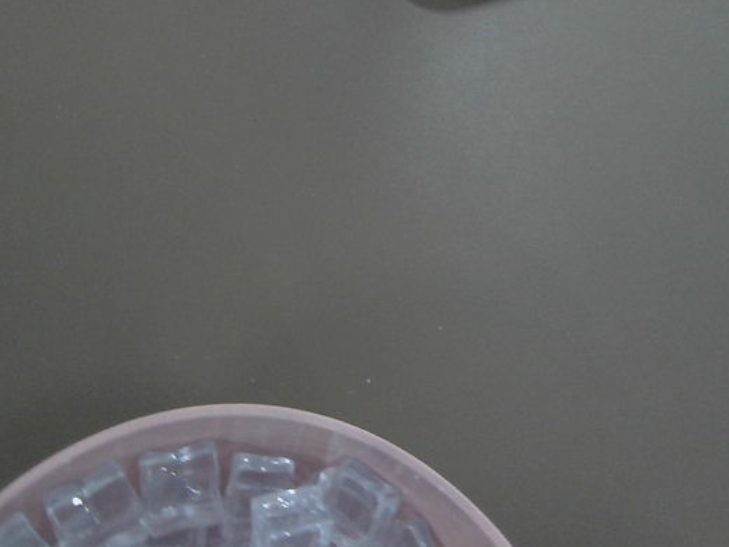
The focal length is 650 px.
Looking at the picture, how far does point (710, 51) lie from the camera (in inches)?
14.39

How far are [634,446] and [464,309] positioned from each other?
0.10 meters

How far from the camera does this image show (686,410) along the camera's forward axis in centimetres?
29.6

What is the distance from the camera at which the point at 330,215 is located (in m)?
0.33

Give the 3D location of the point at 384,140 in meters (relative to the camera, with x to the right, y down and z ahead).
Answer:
(0.011, -0.069, 0.340)

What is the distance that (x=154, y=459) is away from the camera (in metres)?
0.20

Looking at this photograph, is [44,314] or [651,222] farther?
[651,222]

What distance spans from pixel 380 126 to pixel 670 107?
0.518 feet

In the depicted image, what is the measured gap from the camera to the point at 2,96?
343mm

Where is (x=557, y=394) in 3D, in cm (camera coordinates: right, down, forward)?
(8.7, 5.5, 29.7)

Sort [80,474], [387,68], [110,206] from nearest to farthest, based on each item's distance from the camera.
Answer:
1. [80,474]
2. [110,206]
3. [387,68]

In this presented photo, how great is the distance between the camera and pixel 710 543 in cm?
27.7

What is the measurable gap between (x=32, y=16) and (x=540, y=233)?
304 mm

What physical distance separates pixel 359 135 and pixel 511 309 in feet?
0.39

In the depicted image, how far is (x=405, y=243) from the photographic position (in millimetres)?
321

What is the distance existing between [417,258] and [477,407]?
0.07m

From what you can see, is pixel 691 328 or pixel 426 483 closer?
pixel 426 483

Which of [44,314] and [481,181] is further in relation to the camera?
[481,181]

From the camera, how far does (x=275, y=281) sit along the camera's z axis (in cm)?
31.2

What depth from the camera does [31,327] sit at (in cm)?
30.1

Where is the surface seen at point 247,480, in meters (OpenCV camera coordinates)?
(-0.038, 0.066, 0.211)

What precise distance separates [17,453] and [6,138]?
16.1cm

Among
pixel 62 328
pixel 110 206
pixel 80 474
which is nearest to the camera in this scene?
pixel 80 474
